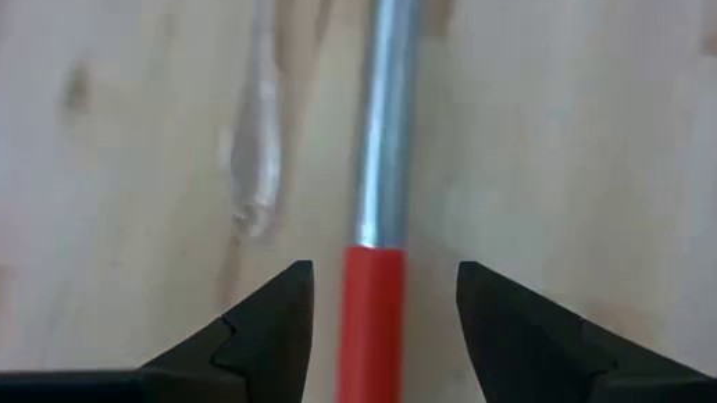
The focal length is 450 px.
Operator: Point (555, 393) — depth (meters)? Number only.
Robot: 0.066
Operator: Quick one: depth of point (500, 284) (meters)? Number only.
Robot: 0.091
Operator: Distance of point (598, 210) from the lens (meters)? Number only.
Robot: 0.155
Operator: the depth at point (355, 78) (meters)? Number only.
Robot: 0.160
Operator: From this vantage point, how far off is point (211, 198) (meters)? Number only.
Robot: 0.156
